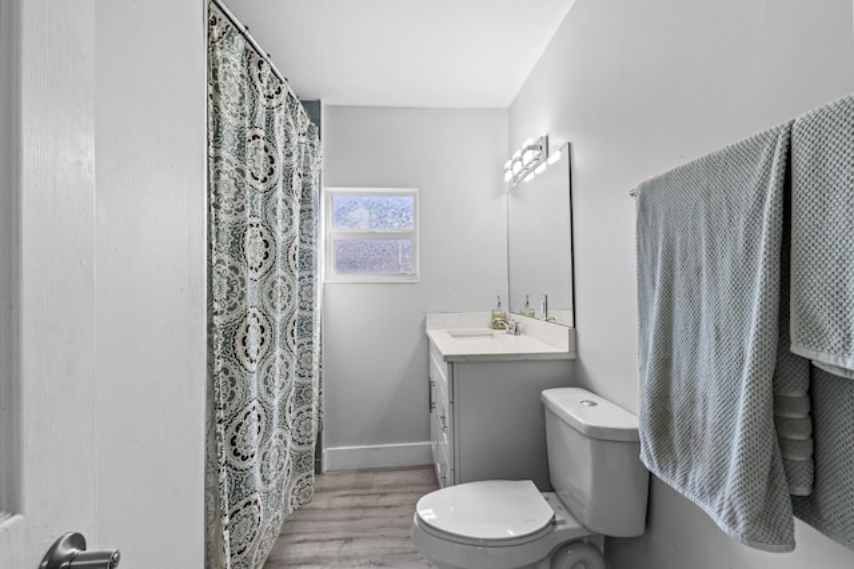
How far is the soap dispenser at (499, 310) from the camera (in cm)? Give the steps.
Opposite edges: (499, 294), (498, 329)
Real span ~ 24.0 cm
Apparent span = sqrt((499 - 498)**2 + (329 - 294)**2) = 35 px
Focal length ~ 440 px
Depth = focal length * real span / apparent span = 440 * 24.0 / 35 = 301.7 cm
